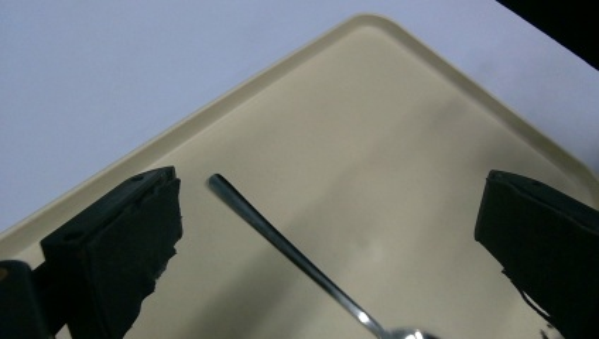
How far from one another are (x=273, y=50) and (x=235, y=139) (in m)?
0.095

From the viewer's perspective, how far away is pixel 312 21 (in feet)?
0.928

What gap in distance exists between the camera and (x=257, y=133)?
21.0 cm

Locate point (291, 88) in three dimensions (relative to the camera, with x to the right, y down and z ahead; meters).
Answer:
(-0.006, -0.063, 0.236)

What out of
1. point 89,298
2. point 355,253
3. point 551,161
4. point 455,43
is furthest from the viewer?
point 455,43

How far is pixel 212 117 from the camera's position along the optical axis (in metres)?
0.204

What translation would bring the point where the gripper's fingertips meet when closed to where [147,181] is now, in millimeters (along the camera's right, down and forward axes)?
(-48, -5, -37)

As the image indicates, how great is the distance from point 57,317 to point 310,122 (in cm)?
18.8

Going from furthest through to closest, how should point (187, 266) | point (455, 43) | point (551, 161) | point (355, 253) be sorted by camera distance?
point (455, 43) > point (551, 161) > point (355, 253) > point (187, 266)

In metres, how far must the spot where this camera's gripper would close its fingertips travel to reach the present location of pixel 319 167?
0.097

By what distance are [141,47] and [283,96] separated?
0.110 metres

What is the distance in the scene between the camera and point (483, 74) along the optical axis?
304 millimetres

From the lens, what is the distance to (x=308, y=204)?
0.195 m

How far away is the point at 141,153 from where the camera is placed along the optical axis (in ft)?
0.579

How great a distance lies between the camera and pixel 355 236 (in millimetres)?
192

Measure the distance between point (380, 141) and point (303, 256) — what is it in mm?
107

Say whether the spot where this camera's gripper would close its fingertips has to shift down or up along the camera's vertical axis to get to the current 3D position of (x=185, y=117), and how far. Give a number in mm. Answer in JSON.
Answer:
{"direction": "up", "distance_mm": 40}

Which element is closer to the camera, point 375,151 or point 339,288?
point 339,288

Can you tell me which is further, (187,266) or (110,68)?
(110,68)

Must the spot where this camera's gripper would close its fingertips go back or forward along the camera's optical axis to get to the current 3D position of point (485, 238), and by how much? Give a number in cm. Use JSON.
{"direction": "back", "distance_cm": 2.8}

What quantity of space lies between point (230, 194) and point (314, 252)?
6.1 cm

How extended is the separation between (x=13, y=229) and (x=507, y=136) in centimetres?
34.6

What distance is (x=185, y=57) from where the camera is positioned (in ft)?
0.753

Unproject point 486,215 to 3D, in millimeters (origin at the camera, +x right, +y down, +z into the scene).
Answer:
(51, 13, 84)

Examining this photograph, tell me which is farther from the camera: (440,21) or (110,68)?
(440,21)

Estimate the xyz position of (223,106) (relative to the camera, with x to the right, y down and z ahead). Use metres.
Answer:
(-0.051, -0.043, 0.208)

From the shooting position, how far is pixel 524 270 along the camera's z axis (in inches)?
2.86
